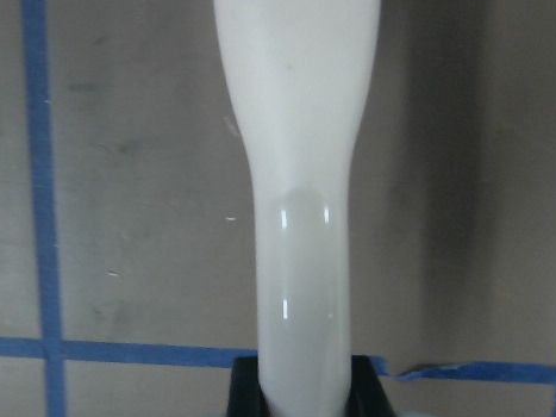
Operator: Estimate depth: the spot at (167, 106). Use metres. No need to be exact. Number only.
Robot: 0.23
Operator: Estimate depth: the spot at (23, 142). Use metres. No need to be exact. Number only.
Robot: 0.23
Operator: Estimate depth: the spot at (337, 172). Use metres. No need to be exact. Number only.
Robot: 0.13
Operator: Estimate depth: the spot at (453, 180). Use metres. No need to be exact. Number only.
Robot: 0.23
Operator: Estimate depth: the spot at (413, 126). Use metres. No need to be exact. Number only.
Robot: 0.23
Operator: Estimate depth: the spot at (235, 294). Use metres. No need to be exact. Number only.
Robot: 0.25
